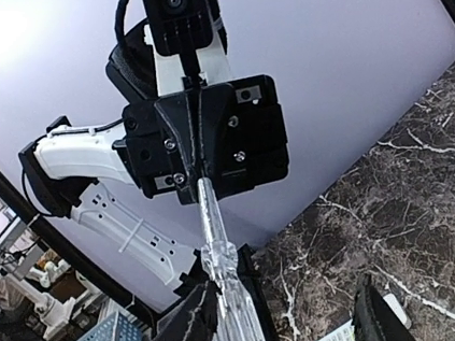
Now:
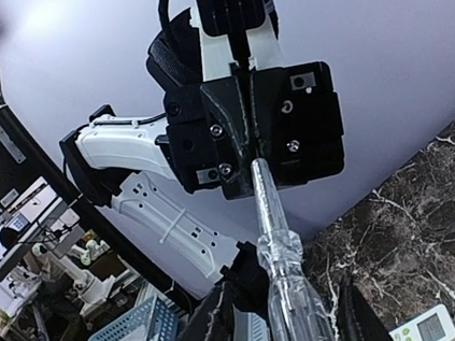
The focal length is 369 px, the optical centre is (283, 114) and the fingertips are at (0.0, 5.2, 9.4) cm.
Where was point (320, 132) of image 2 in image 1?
[265, 142]
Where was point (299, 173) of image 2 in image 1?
[246, 181]
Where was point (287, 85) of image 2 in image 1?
[234, 100]
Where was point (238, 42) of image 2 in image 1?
[188, 60]
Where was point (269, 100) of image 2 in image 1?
[215, 119]
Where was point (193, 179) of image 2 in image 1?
[151, 185]
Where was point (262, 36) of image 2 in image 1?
[212, 53]
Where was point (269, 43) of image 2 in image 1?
[218, 59]
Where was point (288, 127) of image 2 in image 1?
[235, 139]
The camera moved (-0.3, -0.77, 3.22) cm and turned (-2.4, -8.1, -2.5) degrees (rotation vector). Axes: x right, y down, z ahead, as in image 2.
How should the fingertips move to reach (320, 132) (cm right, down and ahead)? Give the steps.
Same point in image 1: (265, 142)
Lens distortion: too large to triangulate
Estimated depth ~ 21.3 cm
Right of the camera = (x - centre x) * depth / focal length = (320 - 283) * 21.3 / 369 = 2.1 cm
Down from the camera = (y - centre y) * depth / focal length = (132 - 114) * 21.3 / 369 = 1.0 cm
Offset = (right, down, depth) - fingertips = (2.1, 1.0, 21.3) - (0.0, 5.2, 9.4) = (2.1, -4.2, 11.9) cm
Would closing now pinch that exact spot? no
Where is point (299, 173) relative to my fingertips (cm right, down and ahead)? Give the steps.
Same point in image 1: (246, 181)
Lens distortion: small
Without the rotation = (246, 181) rotated by (2.4, 8.1, 2.5) degrees = (296, 164)
Parallax in y = 164 - 173 = -9 px, too small to triangulate
Estimated depth ~ 20.3 cm
Right of the camera = (x - centre x) * depth / focal length = (299 - 283) * 20.3 / 369 = 0.9 cm
Down from the camera = (y - centre y) * depth / focal length = (173 - 114) * 20.3 / 369 = 3.2 cm
Offset = (right, down, depth) - fingertips = (0.9, 3.2, 20.3) - (0.0, 5.2, 9.4) = (0.9, -2.0, 10.9) cm
Would closing now pinch that exact spot? no
